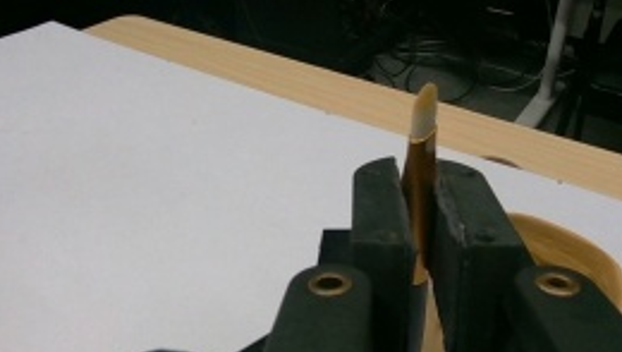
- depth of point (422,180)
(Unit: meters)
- It's roughly 0.096 m from the lens.
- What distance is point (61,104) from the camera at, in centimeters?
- Around 49.2 cm.
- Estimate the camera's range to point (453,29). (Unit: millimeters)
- Approximately 2091 mm.
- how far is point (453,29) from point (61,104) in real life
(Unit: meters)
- Around 1.872 m.
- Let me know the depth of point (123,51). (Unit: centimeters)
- Approximately 57.9 cm.
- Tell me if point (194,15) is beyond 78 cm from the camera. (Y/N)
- Y.
